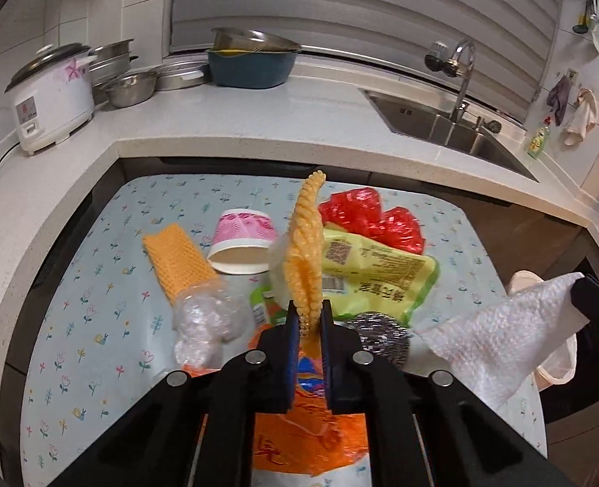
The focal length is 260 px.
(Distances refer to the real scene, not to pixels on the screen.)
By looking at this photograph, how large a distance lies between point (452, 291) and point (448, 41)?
0.99 meters

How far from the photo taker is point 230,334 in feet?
0.74

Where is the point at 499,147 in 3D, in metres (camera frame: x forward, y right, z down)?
(0.704, 0.749, -0.362)

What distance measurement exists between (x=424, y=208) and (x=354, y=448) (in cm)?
41.0

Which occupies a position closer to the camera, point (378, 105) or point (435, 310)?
point (435, 310)

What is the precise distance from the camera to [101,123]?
43.6cm

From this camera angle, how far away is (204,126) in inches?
16.49

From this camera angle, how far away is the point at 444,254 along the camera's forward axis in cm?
35.4

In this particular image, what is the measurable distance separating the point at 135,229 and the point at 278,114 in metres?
0.35

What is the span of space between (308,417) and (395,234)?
23.9cm

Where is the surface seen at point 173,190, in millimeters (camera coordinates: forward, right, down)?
(400, -217, -90)

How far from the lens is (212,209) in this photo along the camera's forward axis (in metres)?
0.37

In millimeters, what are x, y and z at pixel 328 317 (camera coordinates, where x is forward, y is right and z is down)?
(105, 12, 31)

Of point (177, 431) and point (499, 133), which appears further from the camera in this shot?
point (499, 133)

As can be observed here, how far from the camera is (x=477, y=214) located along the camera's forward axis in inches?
20.83

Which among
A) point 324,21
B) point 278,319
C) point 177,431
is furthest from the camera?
point 324,21

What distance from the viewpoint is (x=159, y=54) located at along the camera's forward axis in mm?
671

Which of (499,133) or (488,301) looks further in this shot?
(499,133)

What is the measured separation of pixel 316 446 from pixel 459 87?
1.23 meters

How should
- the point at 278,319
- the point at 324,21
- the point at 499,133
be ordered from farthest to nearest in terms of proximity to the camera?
the point at 499,133, the point at 324,21, the point at 278,319

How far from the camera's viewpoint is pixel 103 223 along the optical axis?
13.17 inches

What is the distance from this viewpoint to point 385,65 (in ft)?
2.53

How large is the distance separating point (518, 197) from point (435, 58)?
44.9cm
